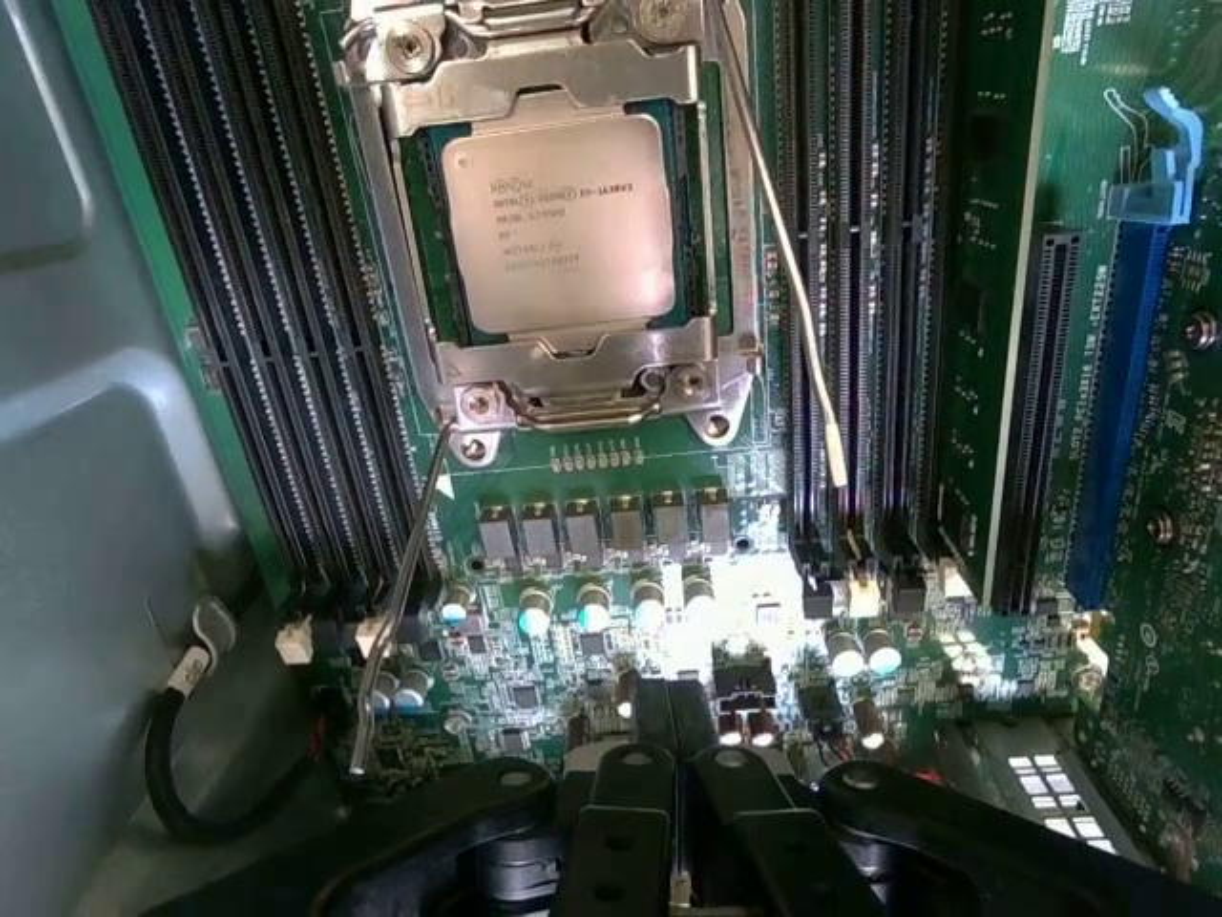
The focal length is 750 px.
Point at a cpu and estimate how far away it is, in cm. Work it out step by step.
Pixel: (564, 209)
Edges: (453, 240), (671, 212)
Size in pixels = sqrt((671 - 453)^2 + (240 - 212)^2) = 220 px
Real size: about 4.3 cm
Distance from the camera = focal length * real size / size in pixels = 750 * 4.3 / 220 = 14.7 cm
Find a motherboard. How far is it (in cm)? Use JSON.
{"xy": [613, 629], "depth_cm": 19.9}
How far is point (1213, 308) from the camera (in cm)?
13.3
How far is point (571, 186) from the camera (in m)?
0.144
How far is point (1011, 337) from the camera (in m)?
0.130
